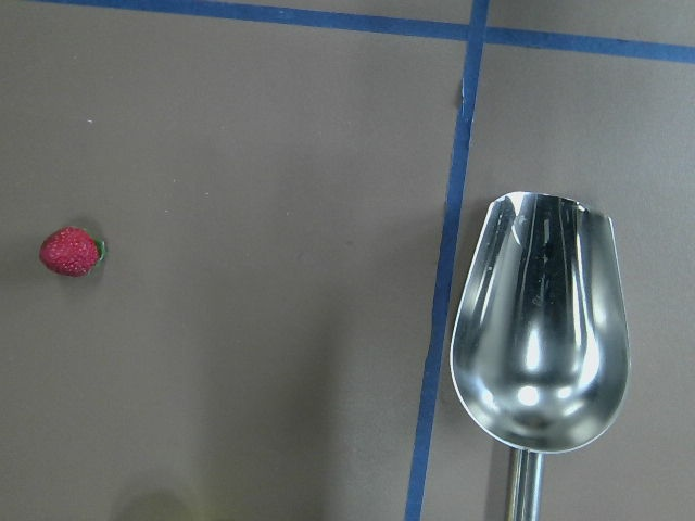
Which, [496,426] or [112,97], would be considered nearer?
[496,426]

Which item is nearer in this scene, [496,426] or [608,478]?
[496,426]

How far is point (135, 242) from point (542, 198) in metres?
0.259

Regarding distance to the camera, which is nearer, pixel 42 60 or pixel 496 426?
pixel 496 426

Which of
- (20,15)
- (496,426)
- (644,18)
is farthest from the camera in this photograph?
(20,15)

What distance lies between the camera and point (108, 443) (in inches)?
13.17

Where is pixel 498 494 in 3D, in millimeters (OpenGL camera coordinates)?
(96, -150, -320)

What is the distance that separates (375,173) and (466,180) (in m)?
0.057

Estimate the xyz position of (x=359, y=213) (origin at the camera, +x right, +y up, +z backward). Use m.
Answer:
(0.007, 0.029, -0.318)

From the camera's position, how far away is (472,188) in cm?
31.4

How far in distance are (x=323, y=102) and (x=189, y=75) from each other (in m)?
0.088

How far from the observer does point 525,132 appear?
310 millimetres

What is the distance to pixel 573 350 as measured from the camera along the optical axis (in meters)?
0.291

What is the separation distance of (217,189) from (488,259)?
0.576 feet

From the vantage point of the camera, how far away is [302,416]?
1.070 ft

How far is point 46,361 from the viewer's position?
33.5cm

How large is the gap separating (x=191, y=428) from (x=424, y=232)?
198 mm

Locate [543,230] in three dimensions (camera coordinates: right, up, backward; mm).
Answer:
(117, 17, -301)

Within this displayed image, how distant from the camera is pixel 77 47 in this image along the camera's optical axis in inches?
12.78

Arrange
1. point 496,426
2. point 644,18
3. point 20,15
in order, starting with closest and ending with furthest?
point 496,426, point 644,18, point 20,15

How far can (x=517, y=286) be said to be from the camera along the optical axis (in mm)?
299

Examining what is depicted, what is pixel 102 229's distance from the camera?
0.329 meters

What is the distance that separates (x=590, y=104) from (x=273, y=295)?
0.755 ft
